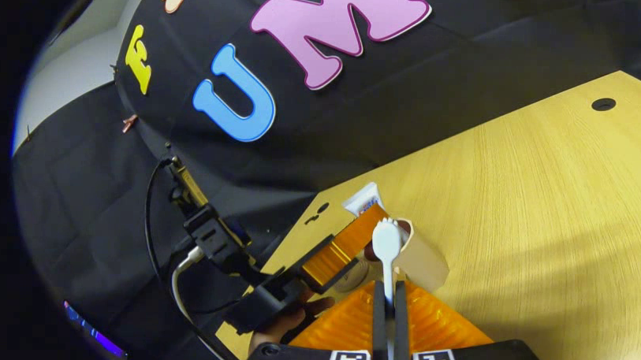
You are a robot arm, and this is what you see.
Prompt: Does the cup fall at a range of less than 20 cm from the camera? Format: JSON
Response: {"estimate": false}

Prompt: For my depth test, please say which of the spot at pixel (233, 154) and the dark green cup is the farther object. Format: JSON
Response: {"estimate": null}

